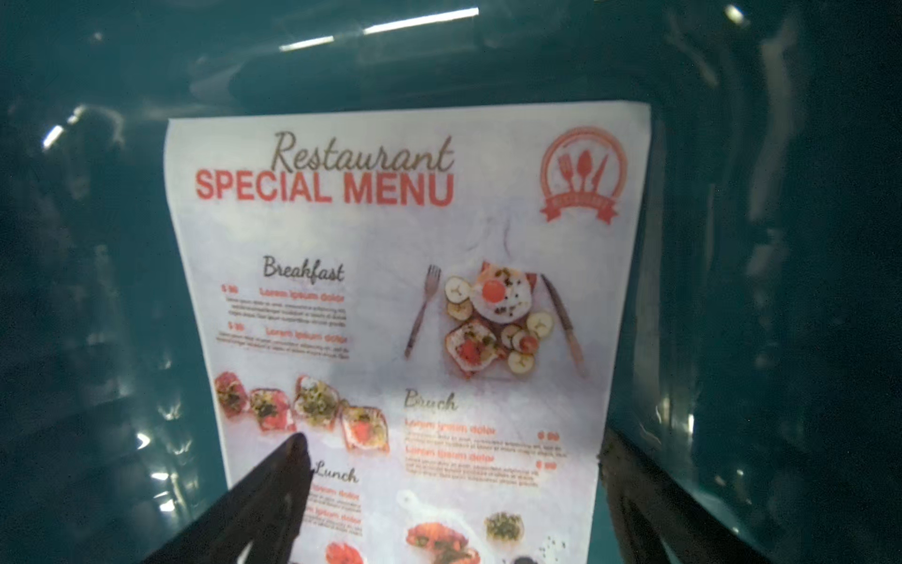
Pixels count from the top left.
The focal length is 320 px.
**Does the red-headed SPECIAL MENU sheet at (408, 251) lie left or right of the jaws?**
left

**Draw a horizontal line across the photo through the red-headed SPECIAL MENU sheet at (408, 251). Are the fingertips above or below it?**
below

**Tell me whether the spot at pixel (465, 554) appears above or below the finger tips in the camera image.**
below

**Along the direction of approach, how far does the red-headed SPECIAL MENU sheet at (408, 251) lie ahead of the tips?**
0.021 m

